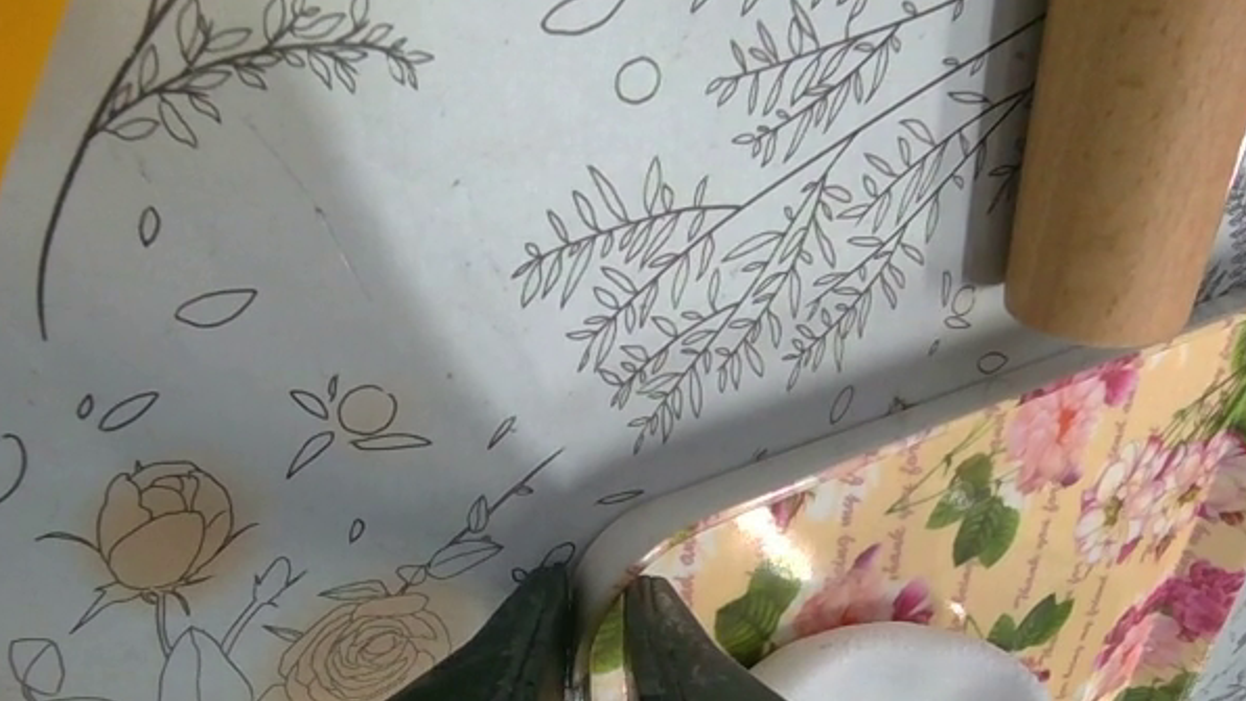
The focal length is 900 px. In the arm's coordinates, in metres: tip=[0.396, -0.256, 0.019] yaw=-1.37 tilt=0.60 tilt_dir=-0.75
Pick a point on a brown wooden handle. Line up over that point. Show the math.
Brown wooden handle: at (1161, 32)
Where the gripper would land: (595, 593)
Error right in the image ≈ 0.075 m
Error up in the image ≈ 0.084 m
Image right, in the arm's axes = (cos(yaw), sin(yaw)) = (cos(-1.37), sin(-1.37)) = (0.199, -0.980)
Image up, in the arm's axes = (-sin(yaw), cos(yaw)) = (0.980, 0.199)
Move = error right × image right + error up × image up = 0.075 × (0.199, -0.980) + 0.084 × (0.980, 0.199) = (0.097, -0.057) m
Target = tip + move = (0.396, -0.256) + (0.097, -0.057) = (0.493, -0.313) m
Distance to move = √(0.097² + (-0.057)²) = 0.113 m
Lined up already (within 0.02 m)? 0.113 ≥ 0.02, so no
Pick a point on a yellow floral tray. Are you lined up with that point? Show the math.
Yellow floral tray: at (1050, 524)
Where the gripper would land: (595, 593)
Error right in the image ≈ 0.125 m
Error up in the image ≈ -0.027 m (measured in the arm's xy plane; from this camera angle, the point appears above the landing spot)
Image right, in the arm's axes = (cos(yaw), sin(yaw)) = (cos(-1.37), sin(-1.37)) = (0.199, -0.980)
Image up, in the arm's axes = (-sin(yaw), cos(yaw)) = (0.980, 0.199)
Move = error right × image right + error up × image up = 0.125 × (0.199, -0.980) + (-0.027) × (0.980, 0.199) = (-0.002, -0.128) m
Target = tip + move = (0.396, -0.256) + (-0.002, -0.128) = (0.394, -0.384) m
Distance to move = √((-0.002)² + (-0.128)²) = 0.128 m
Lined up (within 0.02 m)? 0.128 ≥ 0.02, so no
